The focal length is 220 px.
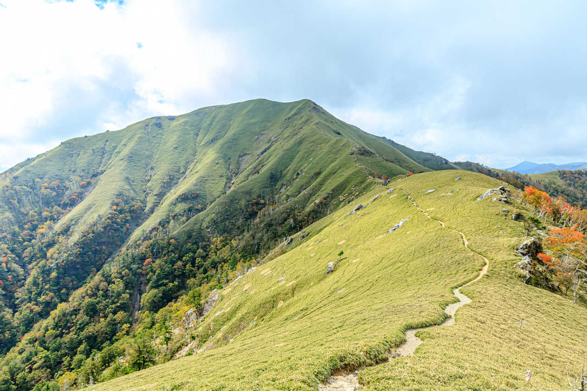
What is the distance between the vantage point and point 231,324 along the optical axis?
67125 mm

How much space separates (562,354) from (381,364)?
20694mm

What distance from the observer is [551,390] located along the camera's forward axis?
53.0 ft

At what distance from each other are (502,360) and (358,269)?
38.5 metres

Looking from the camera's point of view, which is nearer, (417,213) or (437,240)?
(437,240)

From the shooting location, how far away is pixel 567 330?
92.5ft

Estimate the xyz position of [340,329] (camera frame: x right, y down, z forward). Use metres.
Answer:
(6.56, 18.52, 30.30)

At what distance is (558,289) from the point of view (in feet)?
126

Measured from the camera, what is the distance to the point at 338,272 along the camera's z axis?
64188 mm

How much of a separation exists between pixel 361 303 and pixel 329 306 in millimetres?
8738

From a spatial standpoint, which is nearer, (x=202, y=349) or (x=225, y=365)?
(x=225, y=365)

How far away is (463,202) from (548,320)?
178 ft

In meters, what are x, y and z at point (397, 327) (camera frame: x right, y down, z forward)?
(12.01, 15.15, 25.22)

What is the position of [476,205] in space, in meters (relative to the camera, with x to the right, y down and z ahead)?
(58.69, 3.08, 70.19)

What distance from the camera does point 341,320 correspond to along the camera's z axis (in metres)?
33.9

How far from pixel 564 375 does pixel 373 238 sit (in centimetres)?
5832

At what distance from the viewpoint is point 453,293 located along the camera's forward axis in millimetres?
35062

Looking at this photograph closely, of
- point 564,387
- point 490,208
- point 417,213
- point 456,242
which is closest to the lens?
point 564,387

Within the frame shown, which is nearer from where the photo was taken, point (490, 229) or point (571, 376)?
point (571, 376)

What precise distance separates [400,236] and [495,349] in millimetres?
48378

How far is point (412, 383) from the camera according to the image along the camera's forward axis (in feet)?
53.3

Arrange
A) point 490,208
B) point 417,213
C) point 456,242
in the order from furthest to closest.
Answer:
1. point 417,213
2. point 490,208
3. point 456,242

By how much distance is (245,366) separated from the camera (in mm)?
23844
